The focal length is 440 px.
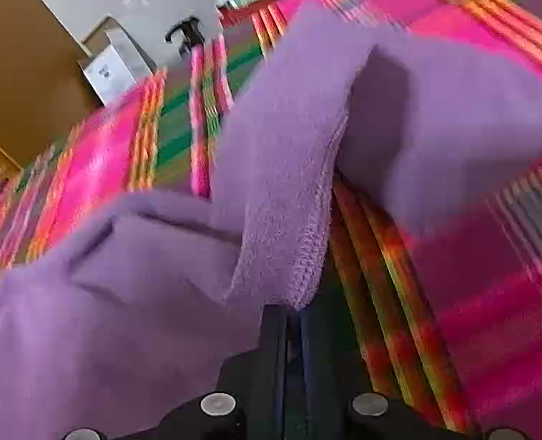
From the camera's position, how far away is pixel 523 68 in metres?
0.190

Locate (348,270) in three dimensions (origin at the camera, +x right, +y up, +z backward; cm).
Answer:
(3.3, -2.2, -18.4)

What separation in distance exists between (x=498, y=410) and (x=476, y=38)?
0.217m

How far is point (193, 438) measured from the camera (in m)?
0.070

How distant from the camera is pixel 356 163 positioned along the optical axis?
20.4 cm

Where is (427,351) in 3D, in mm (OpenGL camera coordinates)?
(55, -47, -144)

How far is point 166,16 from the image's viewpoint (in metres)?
1.237

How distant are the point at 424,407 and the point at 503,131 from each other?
0.122m

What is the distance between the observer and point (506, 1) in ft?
0.791

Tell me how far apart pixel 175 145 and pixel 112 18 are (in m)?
1.154

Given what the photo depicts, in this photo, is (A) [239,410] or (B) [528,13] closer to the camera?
(A) [239,410]

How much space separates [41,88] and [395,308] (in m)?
1.249

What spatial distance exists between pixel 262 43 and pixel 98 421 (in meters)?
0.331

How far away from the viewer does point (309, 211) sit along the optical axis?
0.145 meters

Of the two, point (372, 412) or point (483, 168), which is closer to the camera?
point (372, 412)

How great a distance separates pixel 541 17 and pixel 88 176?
1.317 feet

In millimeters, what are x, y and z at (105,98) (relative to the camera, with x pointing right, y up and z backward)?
(-526, 378, -1277)

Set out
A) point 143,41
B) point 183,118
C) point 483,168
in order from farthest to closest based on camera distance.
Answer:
point 143,41 > point 183,118 > point 483,168

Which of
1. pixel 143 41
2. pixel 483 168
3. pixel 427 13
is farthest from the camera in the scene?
pixel 143 41

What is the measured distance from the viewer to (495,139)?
0.567 ft

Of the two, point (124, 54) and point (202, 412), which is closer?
point (202, 412)

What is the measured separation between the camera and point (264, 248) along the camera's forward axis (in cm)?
15.1

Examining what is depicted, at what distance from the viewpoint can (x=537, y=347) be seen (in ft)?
0.402
